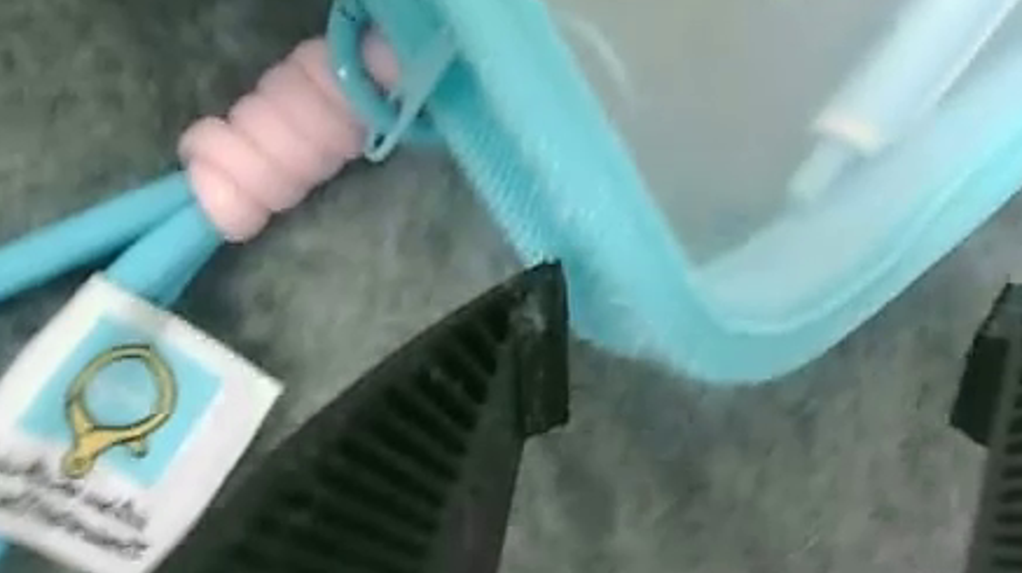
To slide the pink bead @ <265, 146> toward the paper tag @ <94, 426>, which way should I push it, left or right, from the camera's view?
Left.
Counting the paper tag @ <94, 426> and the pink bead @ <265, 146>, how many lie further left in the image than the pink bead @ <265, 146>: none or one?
One.
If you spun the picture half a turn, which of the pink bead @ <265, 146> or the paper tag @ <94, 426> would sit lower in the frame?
The pink bead.
